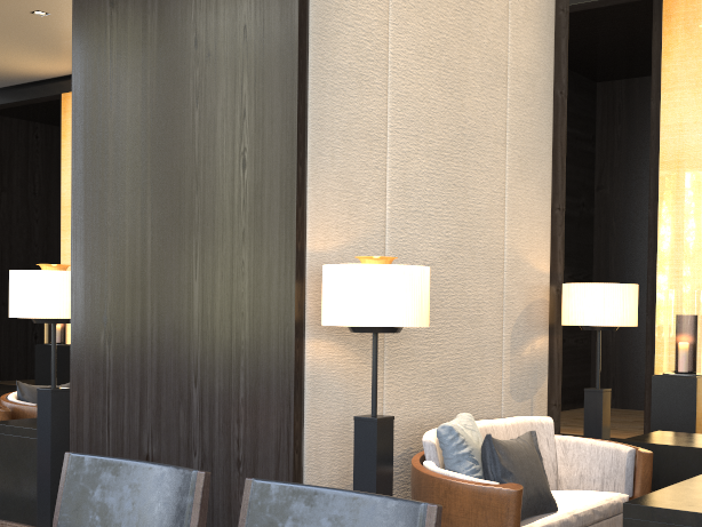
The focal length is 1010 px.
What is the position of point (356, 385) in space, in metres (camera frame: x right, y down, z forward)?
(0.02, 0.47, 3.91)

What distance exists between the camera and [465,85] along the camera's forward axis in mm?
4575

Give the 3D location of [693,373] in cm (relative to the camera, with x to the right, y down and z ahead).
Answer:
(293, 93, 844)

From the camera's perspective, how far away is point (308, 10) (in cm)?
375

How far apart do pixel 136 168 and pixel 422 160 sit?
116 centimetres

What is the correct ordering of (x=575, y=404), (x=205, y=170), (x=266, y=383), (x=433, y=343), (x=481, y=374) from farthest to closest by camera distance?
(x=575, y=404) > (x=481, y=374) > (x=433, y=343) > (x=205, y=170) > (x=266, y=383)

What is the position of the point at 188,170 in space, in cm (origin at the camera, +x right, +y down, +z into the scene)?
(-62, -35, 398)

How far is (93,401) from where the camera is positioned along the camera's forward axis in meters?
4.27

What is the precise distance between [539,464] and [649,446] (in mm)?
1222

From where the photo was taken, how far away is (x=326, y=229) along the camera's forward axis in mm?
3794

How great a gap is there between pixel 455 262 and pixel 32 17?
346 inches

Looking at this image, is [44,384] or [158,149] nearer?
[158,149]

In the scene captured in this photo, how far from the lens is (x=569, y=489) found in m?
4.60

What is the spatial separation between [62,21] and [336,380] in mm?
9256

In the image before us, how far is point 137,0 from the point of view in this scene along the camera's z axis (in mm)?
4194

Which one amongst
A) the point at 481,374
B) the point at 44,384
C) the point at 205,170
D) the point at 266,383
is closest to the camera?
the point at 266,383

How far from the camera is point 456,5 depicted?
4.53 m

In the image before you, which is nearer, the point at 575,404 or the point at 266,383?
the point at 266,383

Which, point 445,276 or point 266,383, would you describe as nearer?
point 266,383

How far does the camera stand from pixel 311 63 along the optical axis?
148 inches

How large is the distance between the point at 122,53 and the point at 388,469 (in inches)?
79.5

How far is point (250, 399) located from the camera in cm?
372

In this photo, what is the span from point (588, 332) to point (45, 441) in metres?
9.16
